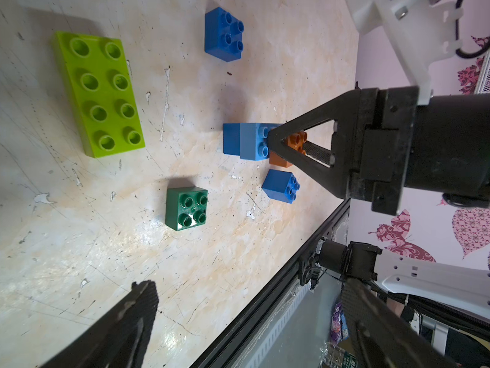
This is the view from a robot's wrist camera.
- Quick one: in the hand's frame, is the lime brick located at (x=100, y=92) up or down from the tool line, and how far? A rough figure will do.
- It's 3 inches up in the gripper's frame.
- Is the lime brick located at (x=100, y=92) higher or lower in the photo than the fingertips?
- The lime brick located at (x=100, y=92) is higher in the photo.
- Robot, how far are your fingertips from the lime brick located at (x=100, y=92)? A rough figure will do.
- Close to 5 inches.
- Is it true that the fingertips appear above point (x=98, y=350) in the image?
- Yes.
